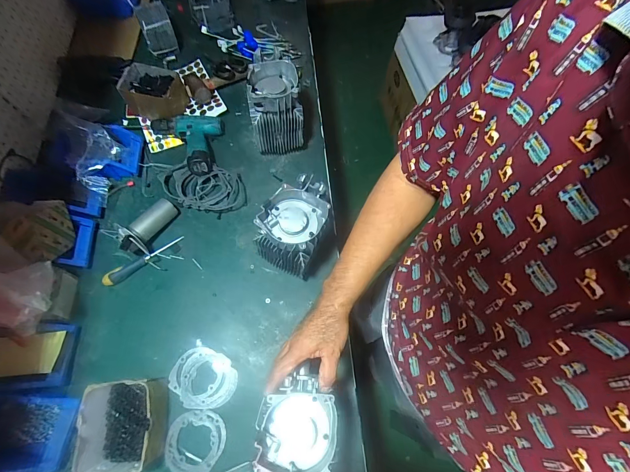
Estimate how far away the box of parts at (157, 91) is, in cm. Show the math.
Opposite edges: (118, 91), (187, 91)
True size parallel to the image plane ≈ 19.3 cm
Apparent size = 187 - 118 = 69 px
Focal length ≈ 300 px
Depth = focal length × true size / apparent size = 300 × 19.3 / 69 = 83.9 cm
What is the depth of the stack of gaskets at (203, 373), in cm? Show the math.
Opposite edges: (168, 377), (238, 377)
True size parallel to the image plane ≈ 14.6 cm
Apparent size = 238 - 168 = 70 px
Depth = focal length × true size / apparent size = 300 × 14.6 / 70 = 62.6 cm
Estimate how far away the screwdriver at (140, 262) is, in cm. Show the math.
Opposite edges: (101, 279), (184, 238)
True size parallel to the image plane ≈ 21.3 cm
Apparent size = √((184 - 101)² + (279 - 238)²) = 93 px
Depth = focal length × true size / apparent size = 300 × 21.3 / 93 = 68.7 cm
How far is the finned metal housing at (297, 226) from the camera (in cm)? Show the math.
Opposite edges: (311, 174), (272, 265)
True size parallel to the image plane ≈ 21.3 cm
Apparent size = √((311 - 272)² + (265 - 174)²) = 99 px
Depth = focal length × true size / apparent size = 300 × 21.3 / 99 = 64.5 cm
